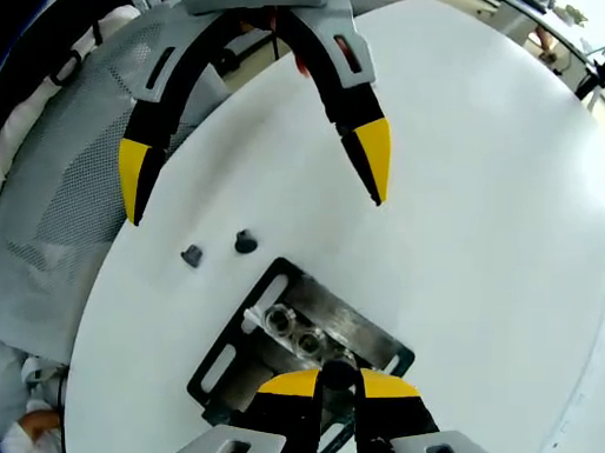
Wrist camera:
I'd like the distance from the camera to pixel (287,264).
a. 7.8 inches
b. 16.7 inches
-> a. 7.8 inches
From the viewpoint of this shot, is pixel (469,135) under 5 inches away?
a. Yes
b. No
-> b. No
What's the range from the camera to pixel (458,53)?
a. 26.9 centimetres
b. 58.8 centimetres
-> a. 26.9 centimetres
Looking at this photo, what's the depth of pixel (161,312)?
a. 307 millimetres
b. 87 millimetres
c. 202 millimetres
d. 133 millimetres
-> c. 202 millimetres
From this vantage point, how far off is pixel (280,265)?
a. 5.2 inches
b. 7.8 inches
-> b. 7.8 inches
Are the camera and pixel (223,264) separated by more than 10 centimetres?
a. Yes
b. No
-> a. Yes
